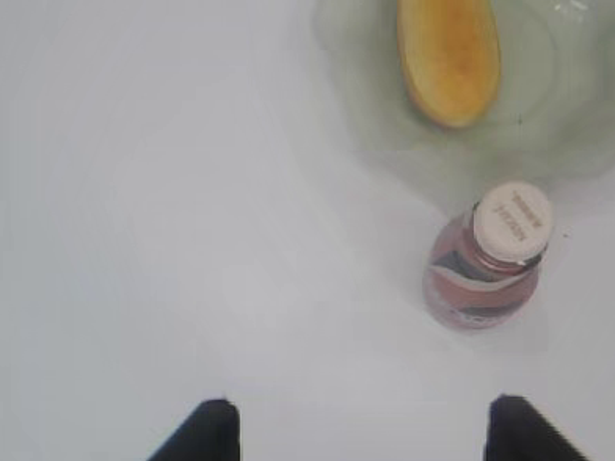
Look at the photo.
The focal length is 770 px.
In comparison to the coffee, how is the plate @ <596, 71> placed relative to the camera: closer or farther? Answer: farther
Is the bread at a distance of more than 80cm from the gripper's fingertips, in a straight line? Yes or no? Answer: no
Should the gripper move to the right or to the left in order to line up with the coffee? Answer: right
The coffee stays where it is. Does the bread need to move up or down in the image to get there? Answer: down
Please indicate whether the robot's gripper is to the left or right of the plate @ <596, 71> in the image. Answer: left
